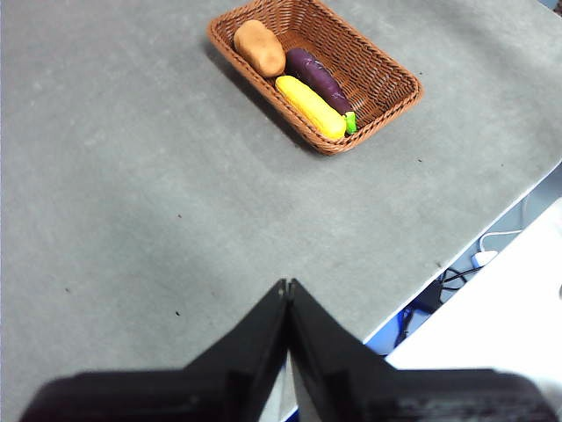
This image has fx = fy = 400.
From the image, estimate how long the potato seen at [256, 43] really is. A rough figure will do. Write numbers in words.
four inches
